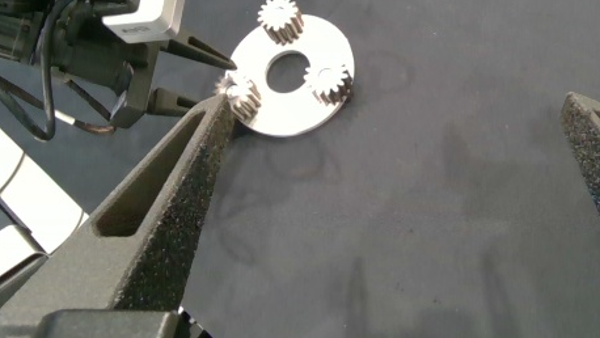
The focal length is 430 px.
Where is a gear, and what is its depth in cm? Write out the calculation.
Pixel: (279, 15)
Edge pixels: (267, 0), (296, 38)
Size in pixels = √((296 − 267)² + (38 − 0)²) = 48 px
Real size ≈ 4.7 cm
Distance = focal length × real size / size in pixels = 430 × 4.7 / 48 = 42.1 cm
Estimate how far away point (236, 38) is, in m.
0.477
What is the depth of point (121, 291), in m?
0.068
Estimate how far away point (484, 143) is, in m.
0.385
